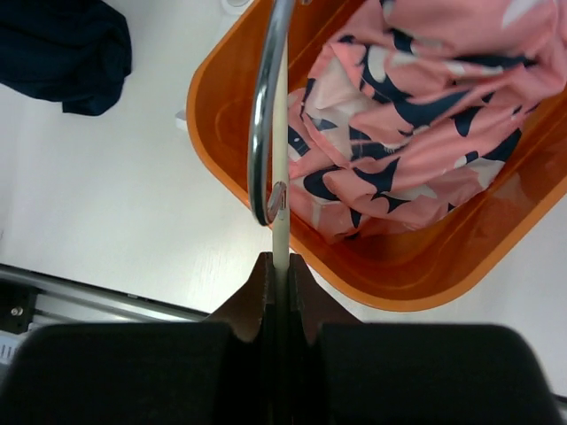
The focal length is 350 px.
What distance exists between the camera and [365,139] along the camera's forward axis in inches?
12.19

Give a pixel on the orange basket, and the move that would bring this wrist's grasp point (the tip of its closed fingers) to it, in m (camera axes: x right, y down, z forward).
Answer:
(221, 124), offset (-0.061, -0.106, 0.179)

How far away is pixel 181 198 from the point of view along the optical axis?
464 millimetres

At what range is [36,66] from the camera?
41.1cm

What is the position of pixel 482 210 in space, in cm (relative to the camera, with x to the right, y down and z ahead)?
(18.7, -0.6, 33.0)

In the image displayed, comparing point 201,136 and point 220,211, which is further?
point 220,211

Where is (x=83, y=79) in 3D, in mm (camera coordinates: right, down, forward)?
(-275, -185, 464)

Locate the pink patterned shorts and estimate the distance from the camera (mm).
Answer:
(415, 97), 275 mm

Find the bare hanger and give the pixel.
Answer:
[281,231]

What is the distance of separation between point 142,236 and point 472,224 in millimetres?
401

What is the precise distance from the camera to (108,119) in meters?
0.493

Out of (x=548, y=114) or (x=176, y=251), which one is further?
(x=176, y=251)

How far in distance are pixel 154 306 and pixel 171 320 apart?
31 millimetres

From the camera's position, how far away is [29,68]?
408 mm

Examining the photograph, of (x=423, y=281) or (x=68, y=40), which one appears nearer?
(x=423, y=281)

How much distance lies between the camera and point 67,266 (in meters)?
0.491

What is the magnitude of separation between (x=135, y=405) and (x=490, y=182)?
0.381 m

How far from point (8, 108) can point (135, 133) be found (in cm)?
22.5

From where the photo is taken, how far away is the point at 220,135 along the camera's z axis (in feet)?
1.060

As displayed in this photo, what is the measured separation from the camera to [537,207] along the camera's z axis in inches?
9.17
